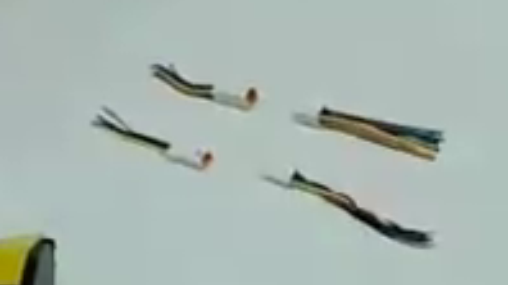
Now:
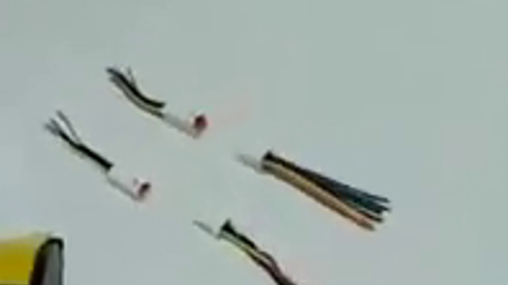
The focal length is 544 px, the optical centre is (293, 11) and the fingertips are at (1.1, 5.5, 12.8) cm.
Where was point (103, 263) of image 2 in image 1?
[174, 227]
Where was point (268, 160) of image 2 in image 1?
[325, 115]
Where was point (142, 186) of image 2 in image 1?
[204, 156]
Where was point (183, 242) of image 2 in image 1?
[252, 195]
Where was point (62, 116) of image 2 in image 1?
[109, 111]
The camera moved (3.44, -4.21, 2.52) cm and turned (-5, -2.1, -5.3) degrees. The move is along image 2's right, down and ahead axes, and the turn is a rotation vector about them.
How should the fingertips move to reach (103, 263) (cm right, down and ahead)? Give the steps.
Same point in image 1: (174, 227)
Lens distortion: too large to triangulate
Depth ≈ 22.9 cm
Right of the camera ≈ -9.1 cm
Down from the camera ≈ 12.1 cm
From the fingertips = (right, down, depth) - fingertips = (-9.1, 12.1, 22.9) - (1.1, 5.5, 12.8) = (-10.2, 6.6, 10.1) cm
Between the fingers? no
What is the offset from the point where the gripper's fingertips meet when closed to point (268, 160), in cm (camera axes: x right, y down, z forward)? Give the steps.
Same point in image 1: (325, 115)
Lens distortion: small
Corrected for the turn = (325, 115) rotated by (5, 2.1, 5.3) degrees = (337, 70)
Disparity in y = 70 - 160 = -90 px
Pixels from centre = 70 - 11 = 59 px
Depth = (focal length * move down - pixels from centre * move ahead) / disparity = (544 * (-4.21) - 59 * 2.52) / (-90) = (-2290.24 - 148.68) / (-90) = -2438.92 / (-90) = 27.1 cm
Right of the camera ≈ -1.2 cm
Down from the camera ≈ 7.7 cm
From the fingertips = (right, down, depth) - fingertips = (-1.2, 7.7, 27.1) - (1.1, 5.5, 12.8) = (-2.3, 2.2, 14.3) cm
Between the fingers? no
